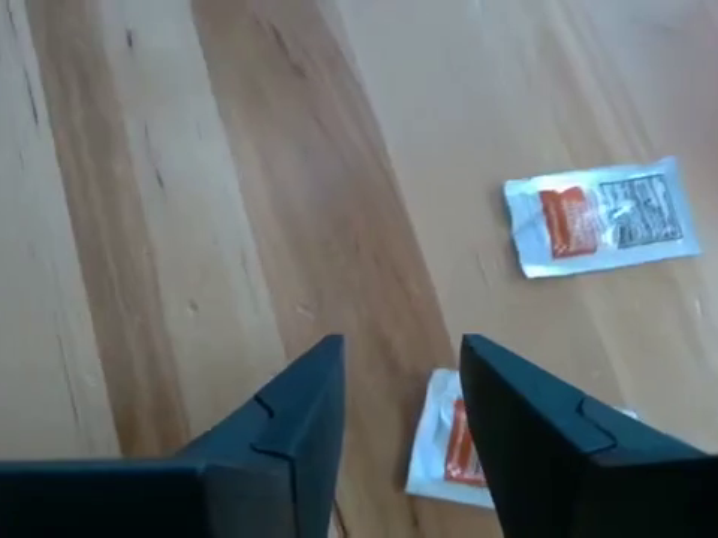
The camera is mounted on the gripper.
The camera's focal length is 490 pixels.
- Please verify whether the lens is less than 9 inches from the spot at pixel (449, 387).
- Yes.
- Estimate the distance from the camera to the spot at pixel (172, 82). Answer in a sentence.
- That's 5.3 inches.
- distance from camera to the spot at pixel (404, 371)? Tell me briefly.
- About 5.1 inches.
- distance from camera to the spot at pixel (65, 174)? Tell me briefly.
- Somewhere near 4.9 inches.
